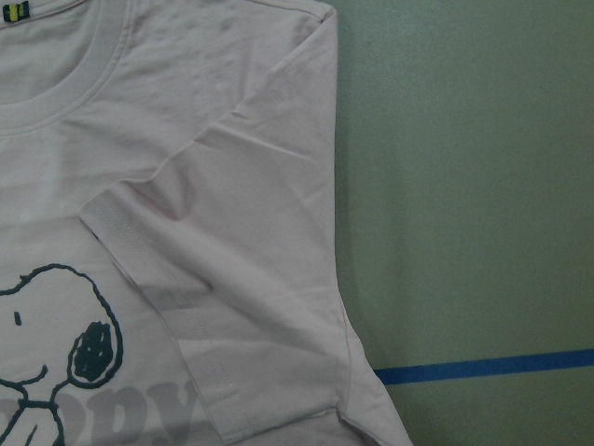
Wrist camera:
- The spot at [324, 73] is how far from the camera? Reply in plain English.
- The spot at [324, 73] appears at a camera distance of 0.263m.
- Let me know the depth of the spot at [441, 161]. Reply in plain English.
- The spot at [441, 161] is at a depth of 0.259m.
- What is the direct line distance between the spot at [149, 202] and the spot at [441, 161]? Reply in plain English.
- The actual distance between the spot at [149, 202] and the spot at [441, 161] is close to 0.179m.
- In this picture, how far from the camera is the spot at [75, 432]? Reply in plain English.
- The camera depth at the spot at [75, 432] is 0.263m.
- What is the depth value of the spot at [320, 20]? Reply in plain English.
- In camera coordinates, the spot at [320, 20] has a depth of 0.264m.
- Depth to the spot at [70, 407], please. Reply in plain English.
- The spot at [70, 407] sits 0.264m from the camera.
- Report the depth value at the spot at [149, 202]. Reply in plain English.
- The camera depth at the spot at [149, 202] is 0.265m.
